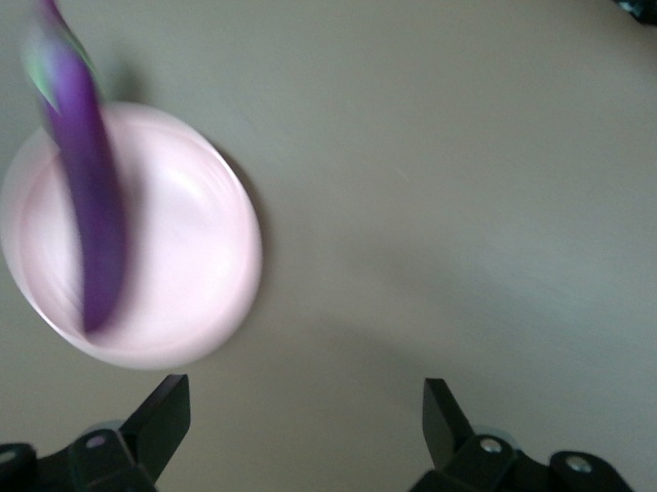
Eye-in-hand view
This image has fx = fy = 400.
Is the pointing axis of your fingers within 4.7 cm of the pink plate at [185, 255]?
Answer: no
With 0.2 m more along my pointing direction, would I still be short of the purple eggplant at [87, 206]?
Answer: no
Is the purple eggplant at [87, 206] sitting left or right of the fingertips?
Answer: Looks like left.
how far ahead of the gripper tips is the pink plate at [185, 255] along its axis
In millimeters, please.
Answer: About 166 mm, forward only.
